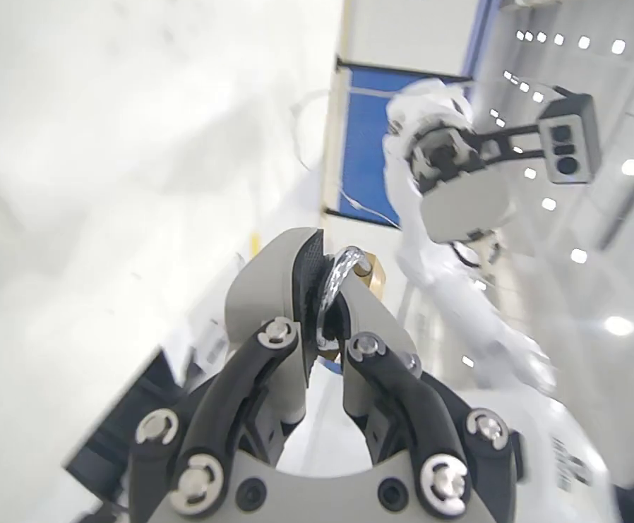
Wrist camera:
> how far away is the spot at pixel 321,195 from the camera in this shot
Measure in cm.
367.4
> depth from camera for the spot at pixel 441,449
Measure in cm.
6.8
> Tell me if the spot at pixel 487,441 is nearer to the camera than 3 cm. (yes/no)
no
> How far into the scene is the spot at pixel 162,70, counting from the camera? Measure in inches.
9.3
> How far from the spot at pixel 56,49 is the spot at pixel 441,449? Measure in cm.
23.2
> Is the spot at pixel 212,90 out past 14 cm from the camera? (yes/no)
yes
